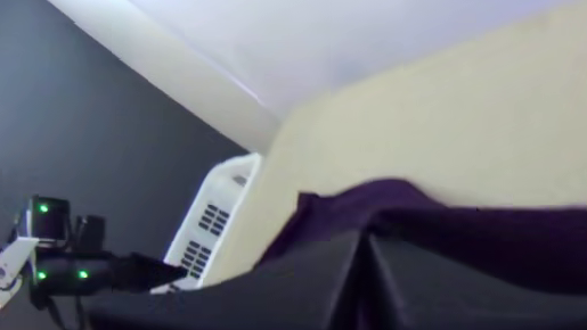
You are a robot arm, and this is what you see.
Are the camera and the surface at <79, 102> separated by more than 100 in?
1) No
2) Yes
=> 1) No
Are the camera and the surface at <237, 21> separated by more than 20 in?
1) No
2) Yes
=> 2) Yes
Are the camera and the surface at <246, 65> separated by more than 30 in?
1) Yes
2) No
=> 1) Yes
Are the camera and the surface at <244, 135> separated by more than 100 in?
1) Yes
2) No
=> 2) No
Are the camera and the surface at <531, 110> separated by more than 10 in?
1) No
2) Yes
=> 2) Yes
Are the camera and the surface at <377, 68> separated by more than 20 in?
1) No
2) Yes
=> 2) Yes
